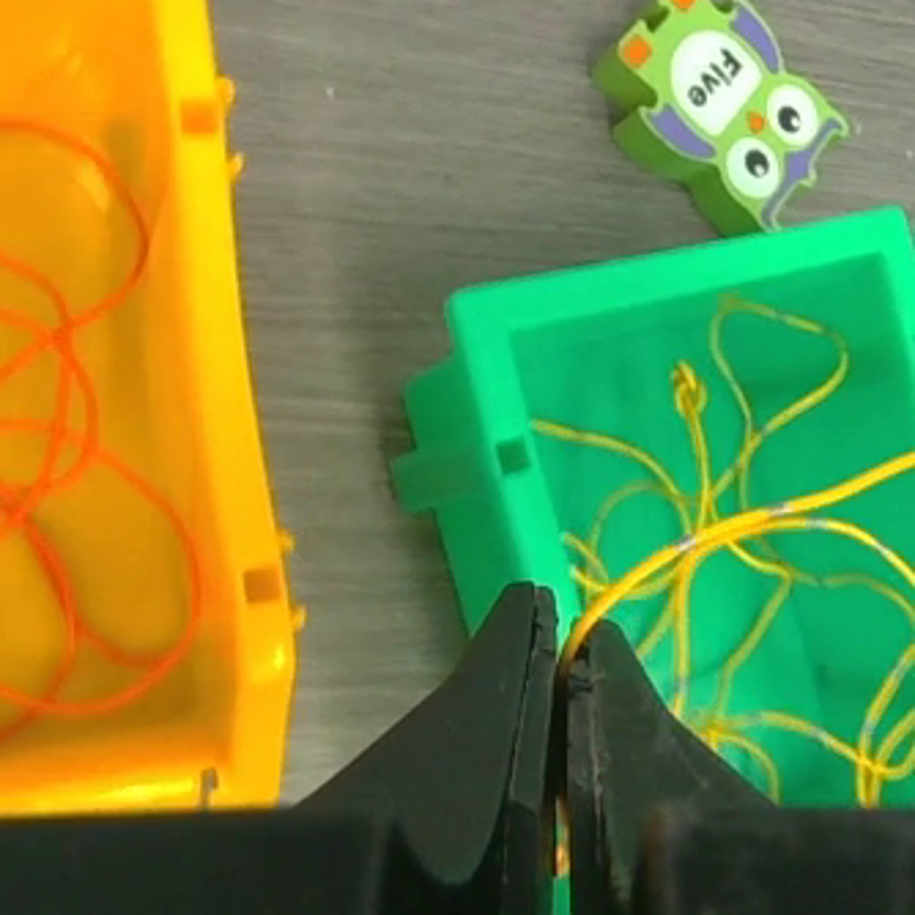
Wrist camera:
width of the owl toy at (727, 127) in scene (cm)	6.8
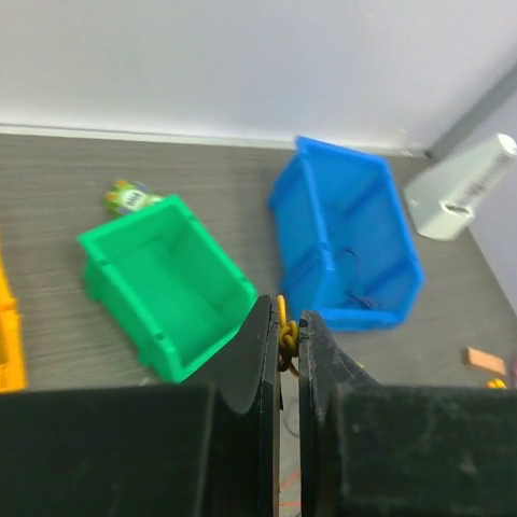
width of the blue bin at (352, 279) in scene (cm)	17.5
